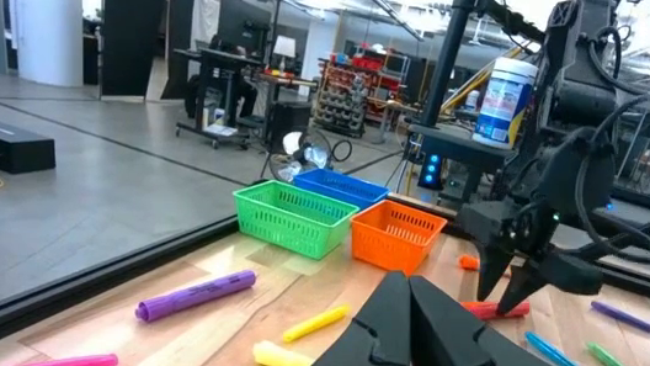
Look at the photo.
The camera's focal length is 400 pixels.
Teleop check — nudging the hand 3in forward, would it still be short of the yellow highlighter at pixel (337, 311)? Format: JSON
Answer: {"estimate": true}
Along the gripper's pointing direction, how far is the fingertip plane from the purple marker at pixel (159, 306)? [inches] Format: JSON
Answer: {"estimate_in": 6.0}
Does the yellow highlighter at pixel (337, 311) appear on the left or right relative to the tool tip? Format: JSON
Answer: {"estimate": "left"}
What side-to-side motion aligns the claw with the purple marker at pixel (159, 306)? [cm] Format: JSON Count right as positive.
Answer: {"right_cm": -16.7}
